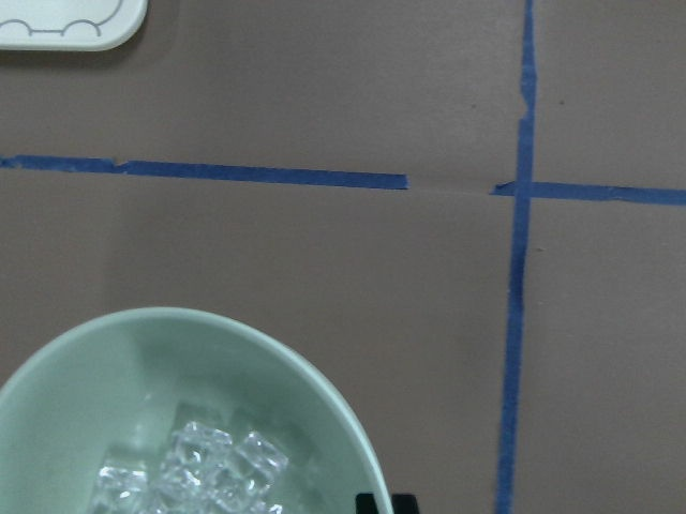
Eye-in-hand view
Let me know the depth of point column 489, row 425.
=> ~30.0 cm
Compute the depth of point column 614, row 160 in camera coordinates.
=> ~30.9 cm
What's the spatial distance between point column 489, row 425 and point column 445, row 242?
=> ~11.5 cm
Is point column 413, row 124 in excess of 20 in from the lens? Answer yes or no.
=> No
